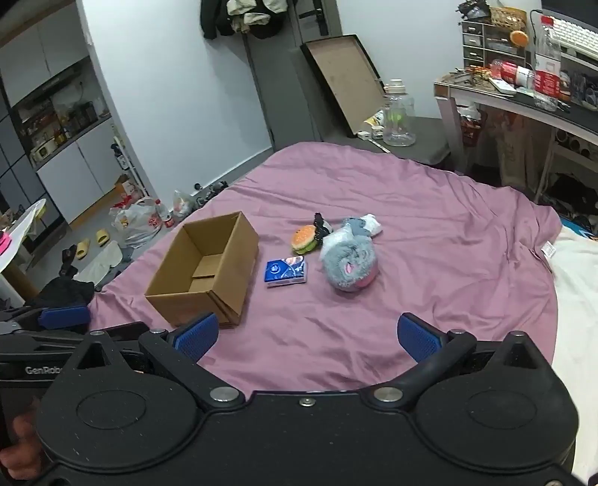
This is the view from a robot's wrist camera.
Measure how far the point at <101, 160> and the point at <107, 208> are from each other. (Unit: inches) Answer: approx. 18.1 in
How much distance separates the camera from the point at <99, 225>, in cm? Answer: approx. 178.5 cm
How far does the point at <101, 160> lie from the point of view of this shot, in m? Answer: approx. 1.926 m
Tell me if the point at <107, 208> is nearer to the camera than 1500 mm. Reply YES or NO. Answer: NO
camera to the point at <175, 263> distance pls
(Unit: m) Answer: approx. 0.496 m
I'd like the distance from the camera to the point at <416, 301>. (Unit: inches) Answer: approx. 15.3 in
